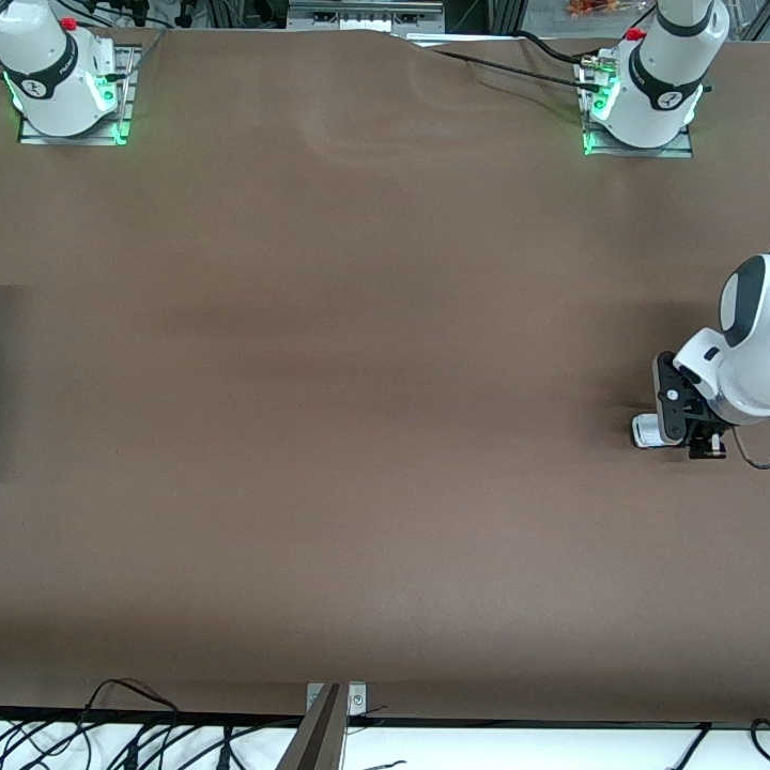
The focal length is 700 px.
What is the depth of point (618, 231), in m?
1.186
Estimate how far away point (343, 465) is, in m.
1.067
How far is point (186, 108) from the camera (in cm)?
127.0
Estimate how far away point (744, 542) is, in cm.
102.8
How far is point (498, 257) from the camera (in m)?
1.173
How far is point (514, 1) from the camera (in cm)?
202.2
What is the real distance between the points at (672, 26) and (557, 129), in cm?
25.2
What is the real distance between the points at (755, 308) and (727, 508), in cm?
40.2
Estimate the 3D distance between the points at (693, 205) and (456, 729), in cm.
93.8
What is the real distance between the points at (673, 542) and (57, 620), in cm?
89.7
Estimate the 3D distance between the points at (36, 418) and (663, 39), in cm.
112.9
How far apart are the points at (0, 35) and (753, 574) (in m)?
1.378
